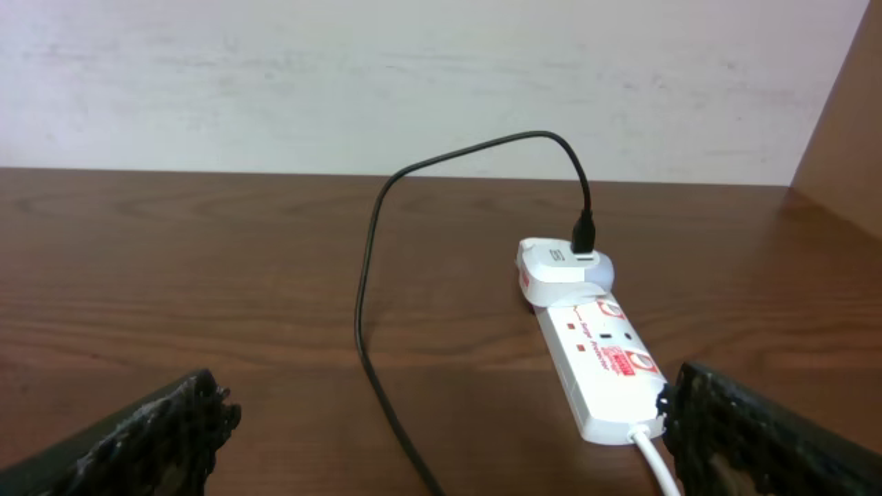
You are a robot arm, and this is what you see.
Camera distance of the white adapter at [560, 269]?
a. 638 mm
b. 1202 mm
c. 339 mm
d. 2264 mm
c
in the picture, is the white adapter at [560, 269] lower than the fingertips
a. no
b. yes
a
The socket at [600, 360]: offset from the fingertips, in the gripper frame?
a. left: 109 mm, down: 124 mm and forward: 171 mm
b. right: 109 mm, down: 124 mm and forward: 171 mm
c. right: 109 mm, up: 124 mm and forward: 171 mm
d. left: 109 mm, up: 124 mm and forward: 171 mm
b
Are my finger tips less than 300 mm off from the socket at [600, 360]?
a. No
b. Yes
b
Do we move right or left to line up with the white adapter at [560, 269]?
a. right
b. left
a
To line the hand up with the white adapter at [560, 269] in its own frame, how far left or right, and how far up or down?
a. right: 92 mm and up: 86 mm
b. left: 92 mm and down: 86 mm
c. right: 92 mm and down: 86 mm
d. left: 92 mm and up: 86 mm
c
